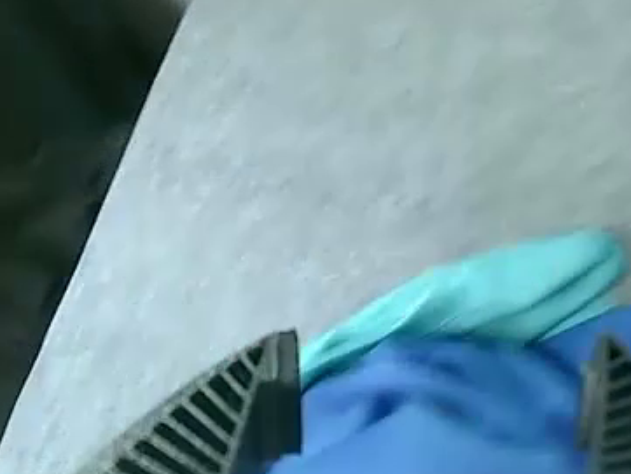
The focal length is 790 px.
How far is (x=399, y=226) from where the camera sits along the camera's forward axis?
39.9 centimetres

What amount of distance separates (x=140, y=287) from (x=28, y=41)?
282 mm

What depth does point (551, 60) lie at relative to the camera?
0.399m

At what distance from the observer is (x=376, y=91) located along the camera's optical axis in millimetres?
436

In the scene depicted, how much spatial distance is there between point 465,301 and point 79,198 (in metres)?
0.462

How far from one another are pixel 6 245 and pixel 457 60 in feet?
1.627

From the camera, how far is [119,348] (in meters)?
0.444

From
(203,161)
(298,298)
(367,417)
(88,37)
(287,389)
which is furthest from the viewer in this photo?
(88,37)

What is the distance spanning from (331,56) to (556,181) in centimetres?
15.7

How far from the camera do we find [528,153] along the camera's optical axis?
1.261 feet

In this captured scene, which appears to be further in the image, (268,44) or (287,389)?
(268,44)

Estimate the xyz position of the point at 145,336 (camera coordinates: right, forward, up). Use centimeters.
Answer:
(-9.3, 43.9, -5.5)

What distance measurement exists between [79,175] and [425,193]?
15.48 inches

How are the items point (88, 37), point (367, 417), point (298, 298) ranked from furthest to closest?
1. point (88, 37)
2. point (298, 298)
3. point (367, 417)

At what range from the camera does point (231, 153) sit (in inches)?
18.19

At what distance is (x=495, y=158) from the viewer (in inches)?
15.40

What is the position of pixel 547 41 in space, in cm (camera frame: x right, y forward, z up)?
(12.1, 40.4, 10.2)

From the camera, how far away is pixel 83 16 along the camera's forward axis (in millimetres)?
678

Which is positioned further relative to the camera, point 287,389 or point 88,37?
point 88,37

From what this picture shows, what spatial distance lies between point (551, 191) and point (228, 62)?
0.222m

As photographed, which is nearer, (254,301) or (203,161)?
(254,301)

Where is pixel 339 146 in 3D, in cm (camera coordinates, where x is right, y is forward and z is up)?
(1.4, 43.3, 5.0)

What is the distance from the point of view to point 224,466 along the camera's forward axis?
0.100 m
